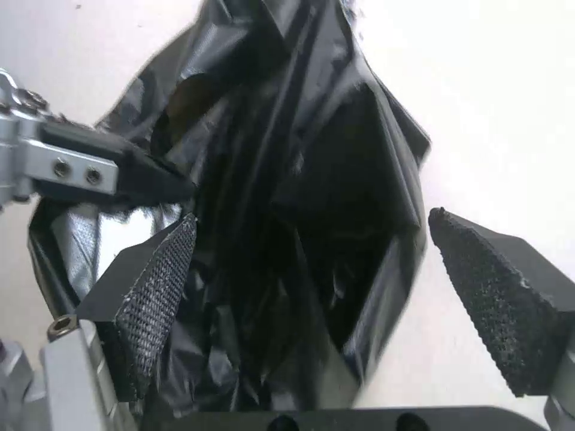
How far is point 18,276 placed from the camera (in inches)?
14.88
